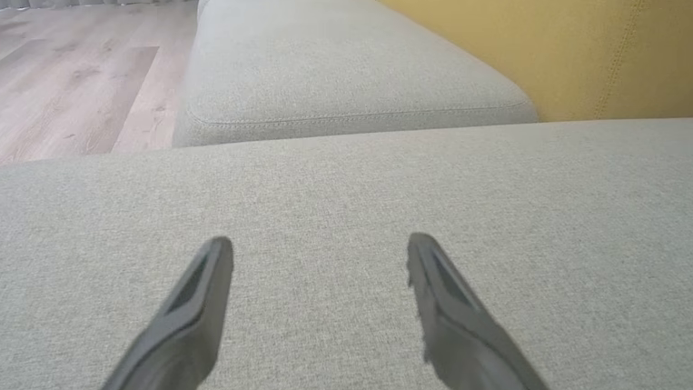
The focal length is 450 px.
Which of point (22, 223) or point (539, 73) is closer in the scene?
point (22, 223)

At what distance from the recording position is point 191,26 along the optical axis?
2.646 m

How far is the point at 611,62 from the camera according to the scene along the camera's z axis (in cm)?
65.4

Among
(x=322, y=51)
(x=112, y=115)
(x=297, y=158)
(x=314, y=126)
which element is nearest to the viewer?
(x=297, y=158)

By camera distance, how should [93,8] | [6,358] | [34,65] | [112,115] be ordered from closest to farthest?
1. [6,358]
2. [112,115]
3. [34,65]
4. [93,8]

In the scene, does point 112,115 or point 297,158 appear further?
point 112,115

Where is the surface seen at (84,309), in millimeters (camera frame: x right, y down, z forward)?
(-153, 67, 245)

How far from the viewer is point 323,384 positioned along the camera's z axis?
21.3 centimetres

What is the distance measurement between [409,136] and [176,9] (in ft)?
10.365

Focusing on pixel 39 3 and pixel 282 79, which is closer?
pixel 282 79

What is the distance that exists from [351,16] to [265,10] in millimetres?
215

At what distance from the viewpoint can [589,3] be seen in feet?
2.163

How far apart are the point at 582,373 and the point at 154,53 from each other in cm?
229.4

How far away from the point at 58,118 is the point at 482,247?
156.4 cm

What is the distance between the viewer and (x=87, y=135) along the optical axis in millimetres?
1317

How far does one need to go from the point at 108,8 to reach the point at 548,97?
10.956ft

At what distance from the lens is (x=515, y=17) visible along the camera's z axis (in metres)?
0.822

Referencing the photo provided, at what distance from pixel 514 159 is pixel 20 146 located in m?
1.390

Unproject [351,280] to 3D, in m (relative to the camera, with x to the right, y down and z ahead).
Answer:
(0.003, 0.052, 0.271)

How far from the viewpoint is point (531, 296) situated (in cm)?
26.6

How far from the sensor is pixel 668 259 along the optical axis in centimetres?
29.7

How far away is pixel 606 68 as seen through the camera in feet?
2.171

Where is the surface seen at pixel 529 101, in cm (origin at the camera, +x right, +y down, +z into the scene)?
(29.4, -15.1, 74.1)
